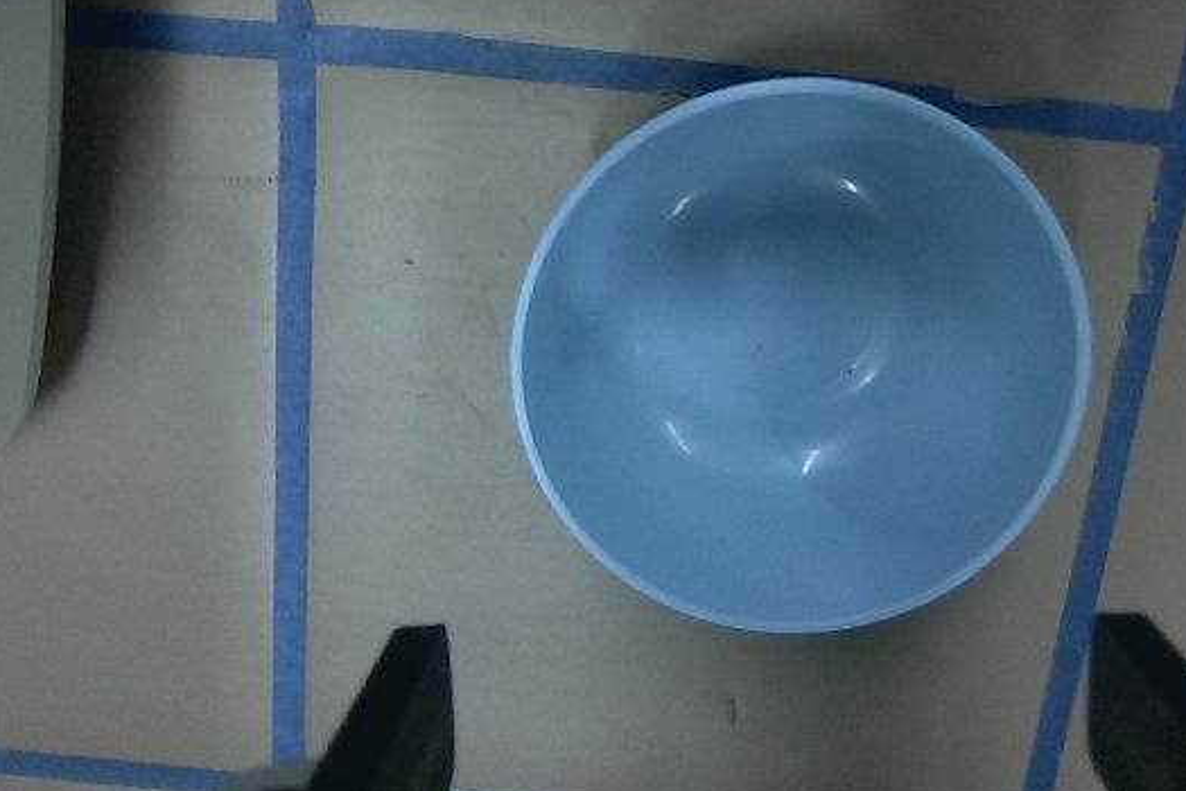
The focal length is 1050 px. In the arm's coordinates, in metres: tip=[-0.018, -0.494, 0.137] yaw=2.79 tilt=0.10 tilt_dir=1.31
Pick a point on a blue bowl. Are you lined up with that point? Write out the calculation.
Blue bowl: at (803, 351)
Going straight down, the gripper lands at: (723, 363)
Error right in the image ≈ 0.022 m
Error up in the image ≈ 0.003 m
Image right, in the arm's axes = (cos(yaw), sin(yaw)) = (cos(2.79), sin(2.79)) = (-0.939, 0.344)
Image up, in the arm's axes = (-sin(yaw), cos(yaw)) = (-0.344, -0.939)
Move = error right × image right + error up × image up = 0.022 × (-0.939, 0.344) + 0.003 × (-0.344, -0.939) = (-0.022, 0.005) m
Target = tip + move = (-0.018, -0.494) + (-0.022, 0.005) = (-0.040, -0.489) m
Length of the move = √((-0.022)² + 0.005²) = 0.023 m
Lined up (within 0.02 m)? 0.023 ≥ 0.02, so no
